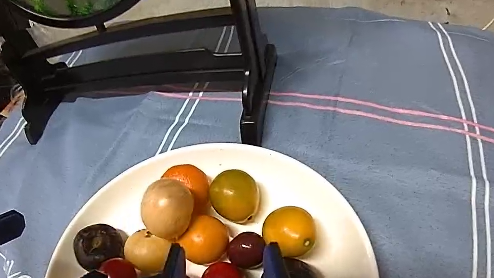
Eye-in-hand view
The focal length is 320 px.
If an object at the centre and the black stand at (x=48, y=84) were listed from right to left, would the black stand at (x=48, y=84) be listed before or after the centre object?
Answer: After
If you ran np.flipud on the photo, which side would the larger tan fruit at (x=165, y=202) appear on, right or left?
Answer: Left
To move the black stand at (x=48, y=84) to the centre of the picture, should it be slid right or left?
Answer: Right
